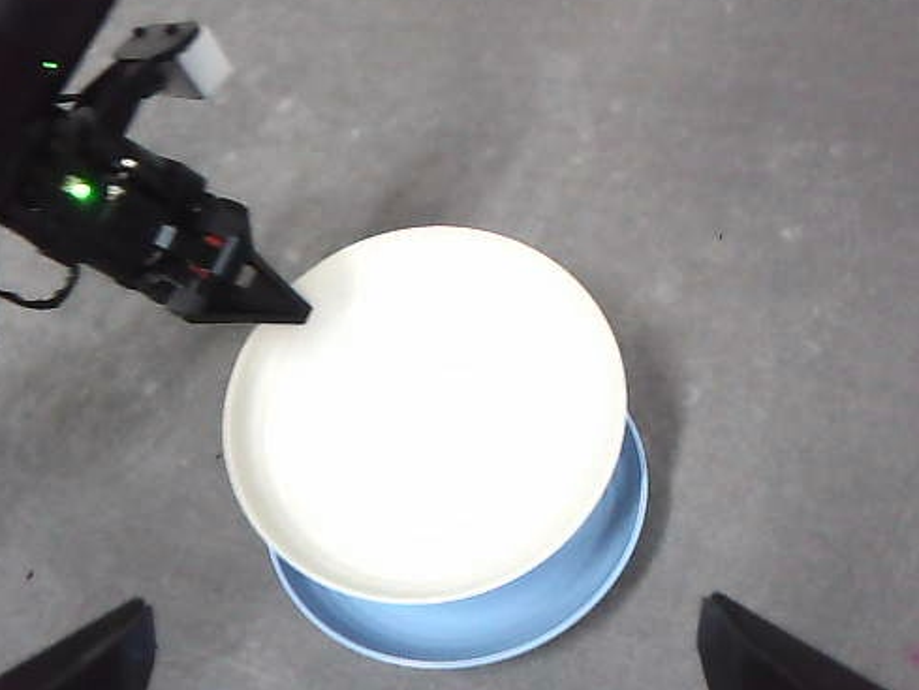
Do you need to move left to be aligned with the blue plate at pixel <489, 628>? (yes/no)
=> no
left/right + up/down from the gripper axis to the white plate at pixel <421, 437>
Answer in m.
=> 0.003 metres left, 0.091 metres down
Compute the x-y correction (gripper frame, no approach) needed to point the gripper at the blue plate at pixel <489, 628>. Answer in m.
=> 0.030 metres right, 0.168 metres down
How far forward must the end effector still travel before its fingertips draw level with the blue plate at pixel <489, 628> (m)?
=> 0.238 metres
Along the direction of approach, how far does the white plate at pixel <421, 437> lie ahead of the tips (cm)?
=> 29.4 centimetres
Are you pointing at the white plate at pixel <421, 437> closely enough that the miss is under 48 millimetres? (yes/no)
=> no
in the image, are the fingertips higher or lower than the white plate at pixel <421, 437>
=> lower
